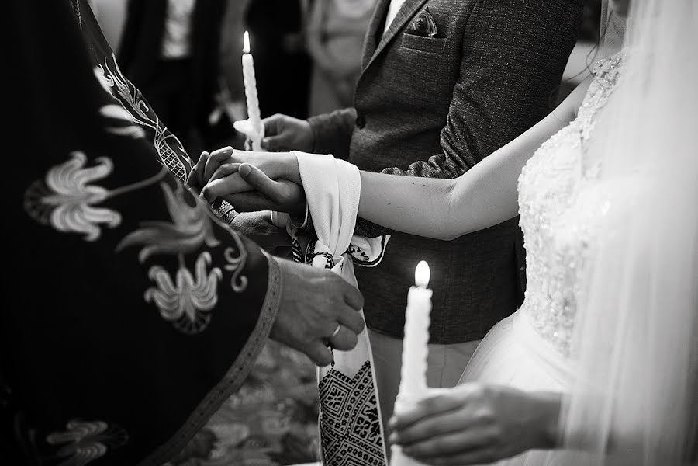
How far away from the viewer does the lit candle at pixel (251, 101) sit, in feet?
5.6ft

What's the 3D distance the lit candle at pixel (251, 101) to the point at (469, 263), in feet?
1.5ft

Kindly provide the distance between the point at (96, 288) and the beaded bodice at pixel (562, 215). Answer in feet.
2.0ft

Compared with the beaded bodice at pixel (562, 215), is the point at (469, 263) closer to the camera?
no

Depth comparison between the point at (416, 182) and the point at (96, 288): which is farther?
the point at (416, 182)

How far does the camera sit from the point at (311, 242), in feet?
5.2ft

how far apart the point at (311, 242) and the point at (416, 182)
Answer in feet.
0.7ft

